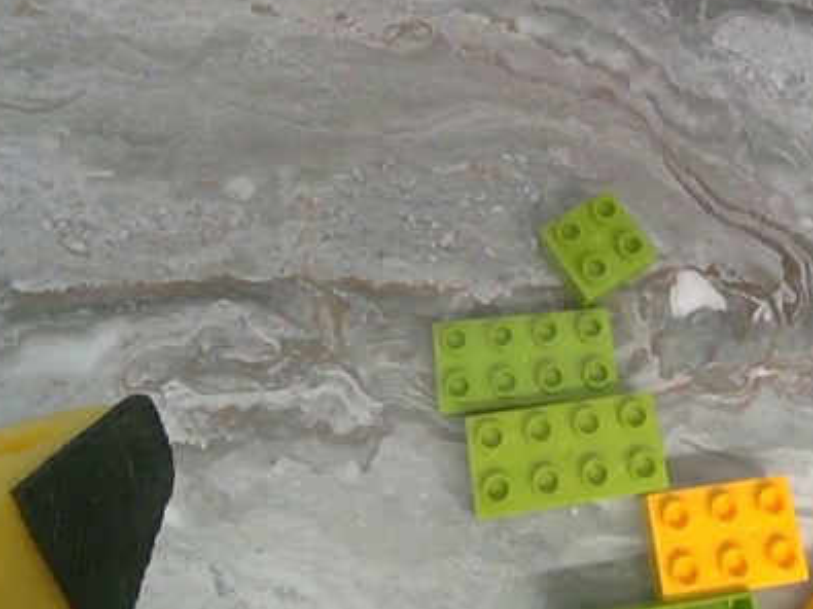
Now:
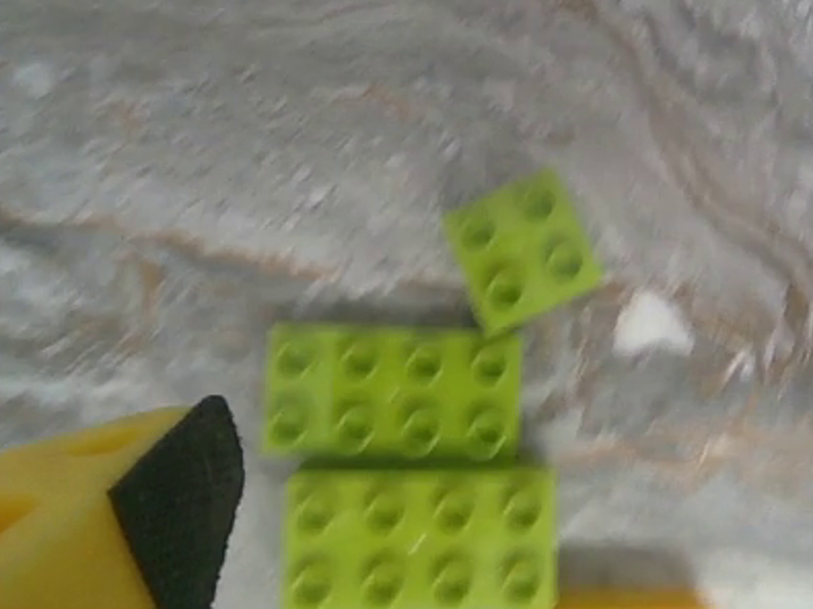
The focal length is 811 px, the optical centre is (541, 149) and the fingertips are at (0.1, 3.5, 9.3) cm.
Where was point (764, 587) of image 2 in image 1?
out of view
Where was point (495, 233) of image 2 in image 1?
[579, 232]
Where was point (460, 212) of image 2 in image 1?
[553, 224]
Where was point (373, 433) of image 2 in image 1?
[518, 382]
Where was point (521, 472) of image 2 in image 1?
[627, 394]
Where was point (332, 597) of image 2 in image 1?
[513, 491]
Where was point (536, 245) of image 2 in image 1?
[609, 236]
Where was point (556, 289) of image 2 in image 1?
[627, 263]
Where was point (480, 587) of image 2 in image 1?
[615, 470]
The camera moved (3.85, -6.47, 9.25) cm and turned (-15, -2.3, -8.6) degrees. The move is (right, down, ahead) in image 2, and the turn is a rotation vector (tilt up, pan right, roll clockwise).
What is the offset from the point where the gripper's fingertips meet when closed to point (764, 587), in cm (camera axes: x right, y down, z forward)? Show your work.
Same point in image 1: out of view, so can't triangulate
Depth: about 21.2 cm
Right of the camera: about 5.9 cm
Down from the camera: about 11.6 cm
Offset = (right, down, depth) - fingertips = (5.9, 11.6, 21.2) - (0.1, 3.5, 9.3) = (5.8, 8.1, 11.9) cm
Would closing now pinch that exact spot? no
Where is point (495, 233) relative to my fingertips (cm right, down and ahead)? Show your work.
Same point in image 1: (579, 232)
Lens distortion: small
Corrected for the turn = (579, 232) rotated by (15, 2.3, 8.6) degrees = (615, 26)
Shift in y = 26 - 233 = -207 px
Pixels from centre = 26 - 149 = -123 px
Depth = (focal length * move down - pixels from centre * move ahead) / shift = (811 * (-6.47) - (-123) * 9.25) / (-207) = (-5247.17 - (-1137.75)) / (-207) = -4109.42 / (-207) = 19.9 cm
Right of the camera = (x - centre x) * depth / focal length = (495 - 541) * 19.9 / 811 = -1.1 cm
Down from the camera = (y - centre y) * depth / focal length = (233 - 149) * 19.9 / 811 = 2.1 cm
Offset = (right, down, depth) - fingertips = (-1.1, 2.1, 19.9) - (0.1, 3.5, 9.3) = (-1.2, -1.4, 10.6) cm
Would closing now pinch that exact spot? no
